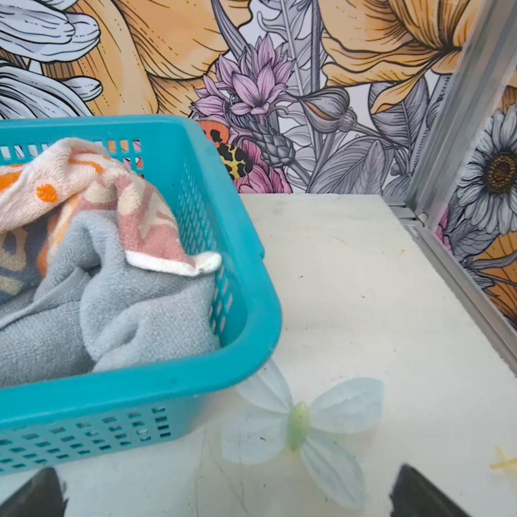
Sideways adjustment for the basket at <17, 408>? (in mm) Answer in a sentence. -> Laterally, the basket at <17, 408> lies away from the gripper tips by 62 millimetres to the left.
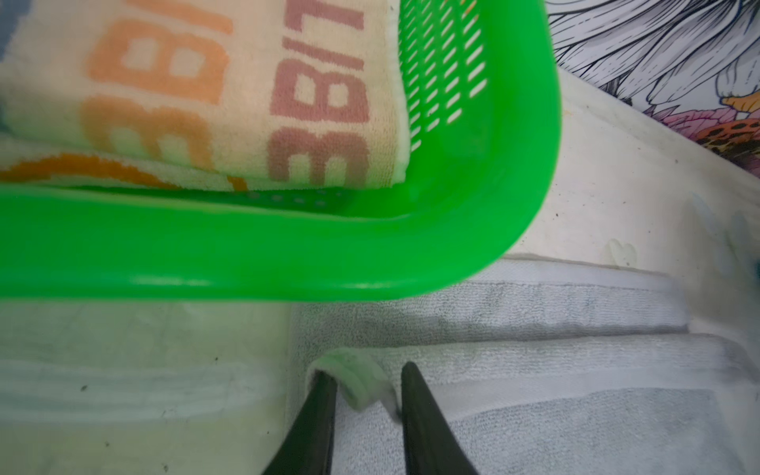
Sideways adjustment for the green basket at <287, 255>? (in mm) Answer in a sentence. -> Laterally, the green basket at <287, 255> lies away from the gripper tips by 15 millimetres to the left.
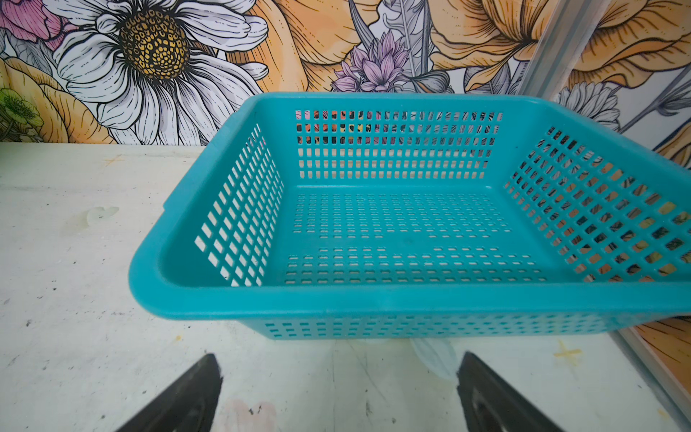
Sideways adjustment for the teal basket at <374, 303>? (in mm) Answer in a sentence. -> Laterally, the teal basket at <374, 303> lies away from the gripper tips by 15 millimetres to the right.
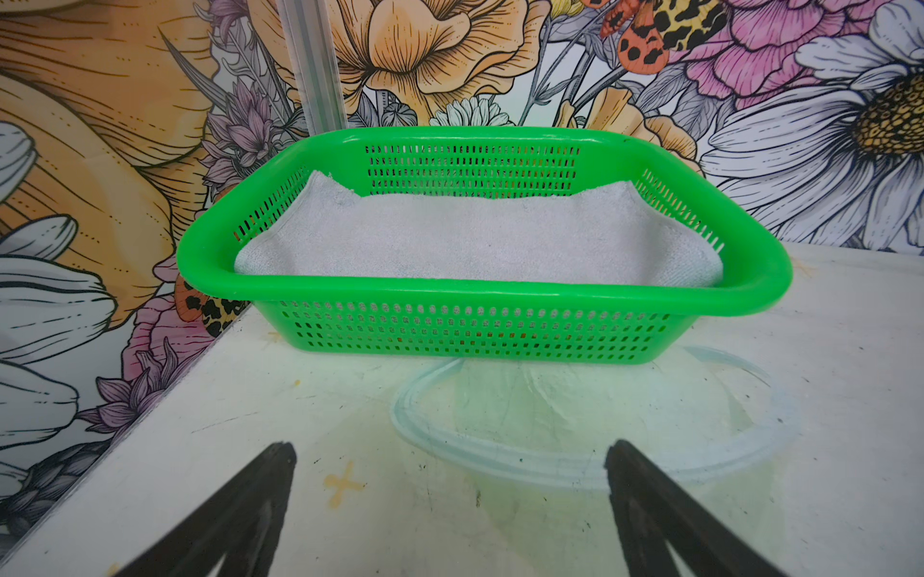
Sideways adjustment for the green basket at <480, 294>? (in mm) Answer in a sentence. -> Laterally, the green basket at <480, 294> lies away from the gripper tips by 17 millimetres to the right.
